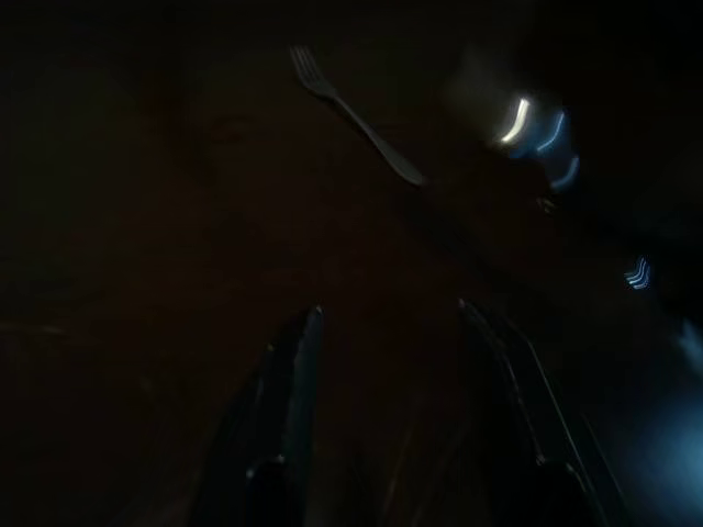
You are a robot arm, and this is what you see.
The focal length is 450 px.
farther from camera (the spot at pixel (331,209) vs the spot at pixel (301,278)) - the spot at pixel (331,209)
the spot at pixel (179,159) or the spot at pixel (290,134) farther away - the spot at pixel (290,134)
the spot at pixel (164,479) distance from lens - 16.2 centimetres
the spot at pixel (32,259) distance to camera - 20.6 centimetres
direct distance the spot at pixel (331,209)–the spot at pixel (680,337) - 22.2 centimetres
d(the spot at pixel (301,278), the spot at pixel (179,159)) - 11.2 centimetres
